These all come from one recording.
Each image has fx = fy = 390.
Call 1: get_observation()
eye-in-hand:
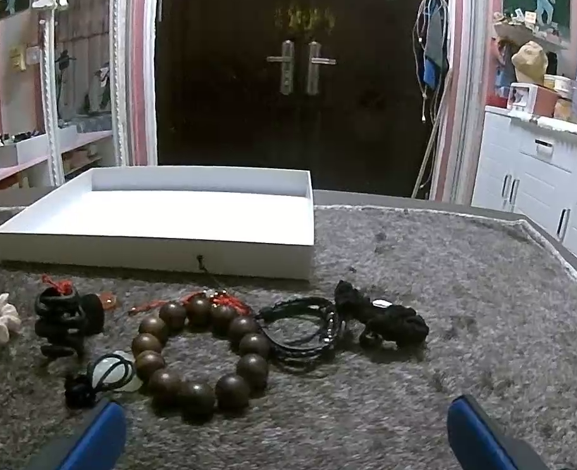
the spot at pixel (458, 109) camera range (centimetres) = 165
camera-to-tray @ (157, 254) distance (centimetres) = 32
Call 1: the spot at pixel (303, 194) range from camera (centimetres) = 54
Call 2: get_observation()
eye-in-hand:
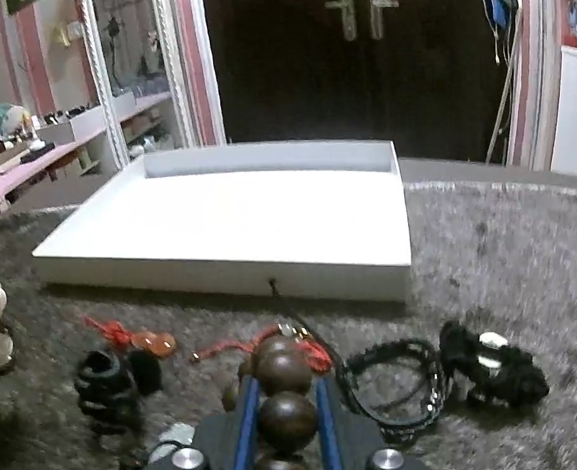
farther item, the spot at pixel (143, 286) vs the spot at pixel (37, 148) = spot at pixel (37, 148)
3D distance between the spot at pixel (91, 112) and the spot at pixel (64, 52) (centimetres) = 40
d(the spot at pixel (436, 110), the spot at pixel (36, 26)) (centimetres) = 204
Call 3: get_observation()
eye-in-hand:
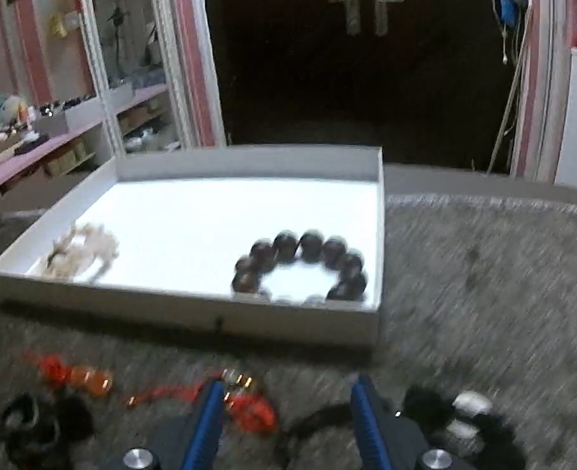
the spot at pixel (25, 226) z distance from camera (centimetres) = 41
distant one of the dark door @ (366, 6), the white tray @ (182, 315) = dark door
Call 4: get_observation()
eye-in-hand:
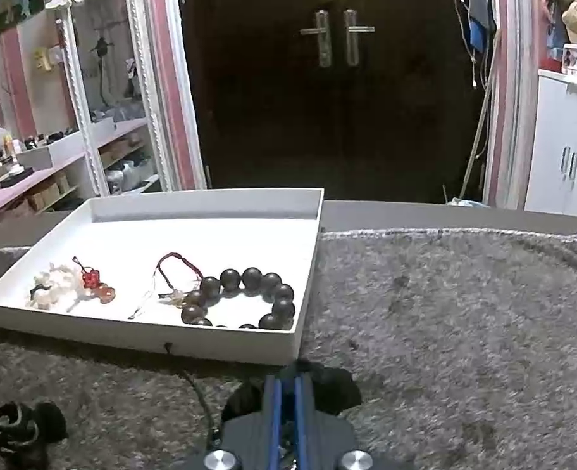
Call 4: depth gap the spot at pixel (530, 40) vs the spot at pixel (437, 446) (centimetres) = 101
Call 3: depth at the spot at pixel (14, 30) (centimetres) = 145
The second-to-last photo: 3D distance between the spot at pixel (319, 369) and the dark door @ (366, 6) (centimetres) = 172
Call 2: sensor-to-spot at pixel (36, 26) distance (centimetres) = 145
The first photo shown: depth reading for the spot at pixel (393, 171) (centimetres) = 197
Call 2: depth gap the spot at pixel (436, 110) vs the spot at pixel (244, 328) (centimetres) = 147
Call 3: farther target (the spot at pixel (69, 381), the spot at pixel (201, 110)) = spot at pixel (201, 110)
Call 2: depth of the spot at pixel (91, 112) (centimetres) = 154
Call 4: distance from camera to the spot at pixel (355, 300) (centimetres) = 32
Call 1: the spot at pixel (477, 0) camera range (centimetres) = 137
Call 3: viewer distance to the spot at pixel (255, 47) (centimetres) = 170
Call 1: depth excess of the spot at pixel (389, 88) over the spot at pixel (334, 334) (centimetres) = 157
